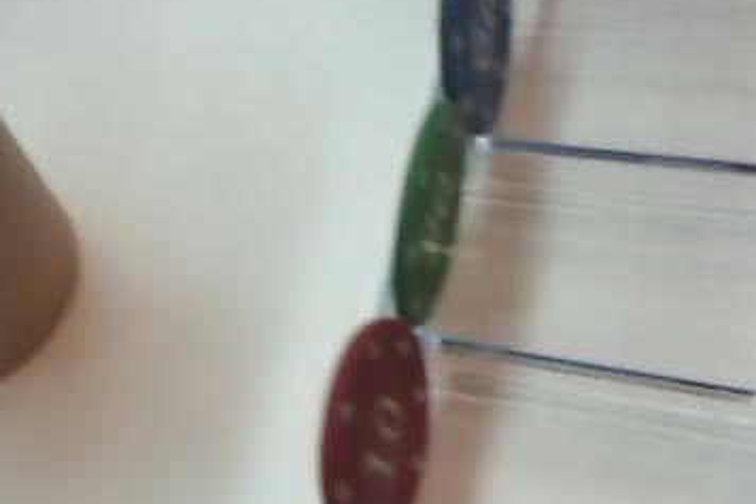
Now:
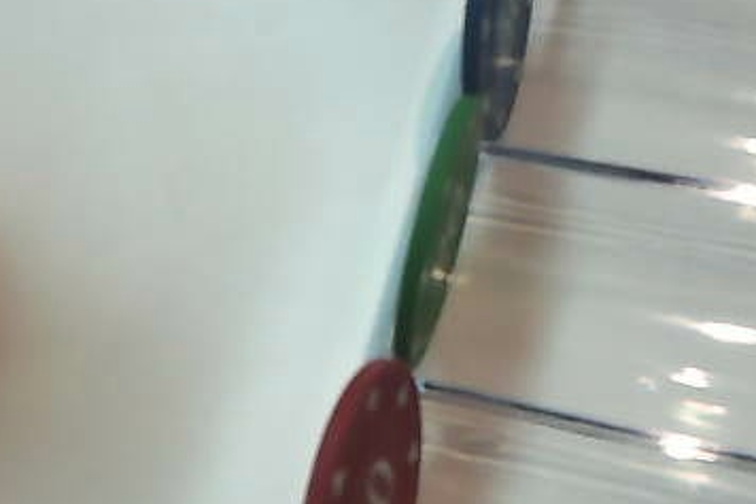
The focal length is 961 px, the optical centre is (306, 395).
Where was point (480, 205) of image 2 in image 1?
[477, 187]
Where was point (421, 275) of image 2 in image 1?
[408, 249]
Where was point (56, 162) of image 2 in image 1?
[126, 178]
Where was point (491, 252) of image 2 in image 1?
[487, 226]
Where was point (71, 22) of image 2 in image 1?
[132, 60]
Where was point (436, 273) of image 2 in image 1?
[428, 246]
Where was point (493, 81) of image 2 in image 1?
[474, 83]
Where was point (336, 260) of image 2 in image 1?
[359, 243]
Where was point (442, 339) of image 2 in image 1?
[447, 302]
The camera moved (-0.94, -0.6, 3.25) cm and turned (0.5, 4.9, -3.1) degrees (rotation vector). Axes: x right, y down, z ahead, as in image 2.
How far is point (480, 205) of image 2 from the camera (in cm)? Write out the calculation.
Same point in image 1: (477, 187)
Lens distortion: small
Corrected for the turn = (477, 187) rotated by (-0.5, -4.9, 3.1) degrees = (404, 205)
Disparity in x = 404 − 480 = -76 px
Pixels from centre = 404 − 306 = 98 px
Depth = (focal length × move right − pixels from centre × move ahead) ÷ disparity = (961 × (-0.94) − 98 × 3.25) ÷ (-76) = (-903.34 − 318.5) ÷ (-76) = -1221.84 ÷ (-76) = 16.1 cm
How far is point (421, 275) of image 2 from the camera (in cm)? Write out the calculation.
Same point in image 1: (408, 249)
Lens distortion: small
Corrected for the turn = (408, 249) rotated by (-0.5, -4.9, 3.1) degrees = (333, 262)
Disparity in x = 333 − 421 = -88 px
Pixels from centre = 333 − 306 = 27 px
Depth = (focal length × move right − pixels from centre × move ahead) ÷ disparity = (961 × (-0.94) − 27 × 3.25) ÷ (-88) = (-903.34 − 87.75) ÷ (-88) = -991.09 ÷ (-88) = 11.3 cm
